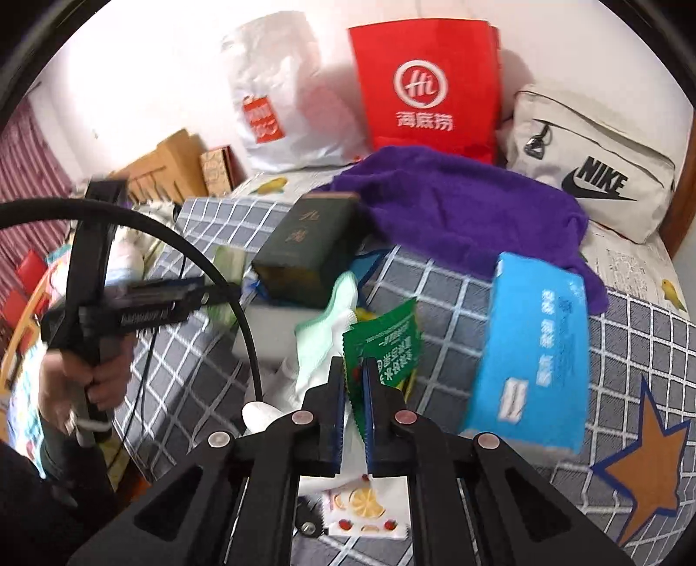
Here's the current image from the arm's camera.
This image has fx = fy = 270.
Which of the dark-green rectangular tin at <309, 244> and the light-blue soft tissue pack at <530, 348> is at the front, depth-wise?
light-blue soft tissue pack
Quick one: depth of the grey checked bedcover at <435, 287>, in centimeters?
26.5
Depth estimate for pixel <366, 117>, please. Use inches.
16.3
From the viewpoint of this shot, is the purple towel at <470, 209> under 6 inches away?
No.
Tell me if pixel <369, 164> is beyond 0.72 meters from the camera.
No.
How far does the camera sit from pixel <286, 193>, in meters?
0.446
